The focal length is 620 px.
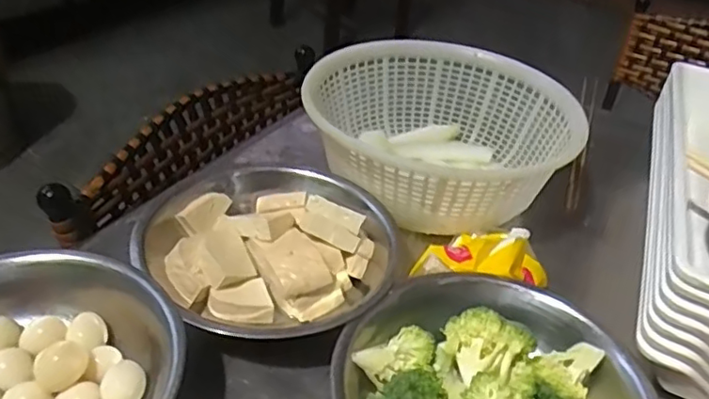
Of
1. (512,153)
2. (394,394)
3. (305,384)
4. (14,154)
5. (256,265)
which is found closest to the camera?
(394,394)

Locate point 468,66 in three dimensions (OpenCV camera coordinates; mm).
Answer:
(117, -137, 633)

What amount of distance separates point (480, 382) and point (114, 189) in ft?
1.15

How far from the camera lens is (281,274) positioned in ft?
1.42

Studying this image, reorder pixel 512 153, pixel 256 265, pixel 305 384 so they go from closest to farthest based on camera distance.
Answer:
pixel 305 384
pixel 256 265
pixel 512 153

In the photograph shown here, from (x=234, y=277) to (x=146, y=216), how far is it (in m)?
0.08

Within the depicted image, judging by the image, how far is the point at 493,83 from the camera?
62.7cm

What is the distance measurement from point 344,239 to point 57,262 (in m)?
0.19

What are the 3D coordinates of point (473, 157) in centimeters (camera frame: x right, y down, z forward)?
(11.4, -4.0, 59.2)

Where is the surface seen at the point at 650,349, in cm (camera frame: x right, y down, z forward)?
(18.0, 9.1, 37.5)

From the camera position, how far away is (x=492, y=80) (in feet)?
2.06

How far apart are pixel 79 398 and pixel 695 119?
622 millimetres

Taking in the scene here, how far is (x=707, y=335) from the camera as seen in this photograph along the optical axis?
349mm

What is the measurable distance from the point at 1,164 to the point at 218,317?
1200 mm

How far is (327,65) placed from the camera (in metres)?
0.57

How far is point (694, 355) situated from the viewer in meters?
0.36

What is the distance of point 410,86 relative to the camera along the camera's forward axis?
646 mm

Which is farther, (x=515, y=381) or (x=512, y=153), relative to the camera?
(x=512, y=153)

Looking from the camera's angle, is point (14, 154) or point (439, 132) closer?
point (439, 132)

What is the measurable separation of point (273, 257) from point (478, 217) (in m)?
0.17

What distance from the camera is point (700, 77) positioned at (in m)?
0.63

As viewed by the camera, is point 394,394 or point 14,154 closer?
point 394,394

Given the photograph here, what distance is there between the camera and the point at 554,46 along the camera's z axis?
2.52 metres
